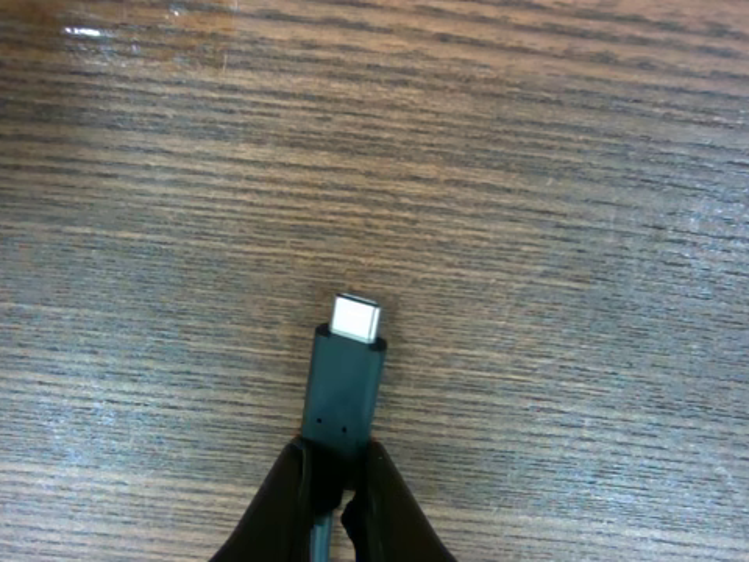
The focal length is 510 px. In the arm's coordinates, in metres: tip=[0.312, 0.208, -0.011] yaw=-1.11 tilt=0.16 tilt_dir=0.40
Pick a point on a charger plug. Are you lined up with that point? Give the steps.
Charger plug: pixel (348, 383)
Spot straight below the gripper: (334, 465)
Error right in the picture ≈ 0.002 m
Error up in the picture ≈ 0.019 m
Picture right, in the arm's axes = (cos(yaw), sin(yaw)) = (cos(-1.11), sin(-1.11)) = (0.445, -0.896)
Picture up, in the arm's axes = (-sin(yaw), cos(yaw)) = (0.896, 0.445)
Move = error right × picture right + error up × picture up = 0.002 × (0.445, -0.896) + 0.019 × (0.896, 0.445) = (0.018, 0.007) m
Target = tip + move = (0.312, 0.208) + (0.018, 0.007) = (0.330, 0.215) m
Distance to move = √(0.018² + 0.007²) = 0.019 m
Lined up (within 0.02 m)? 0.019 < 0.02, so yes
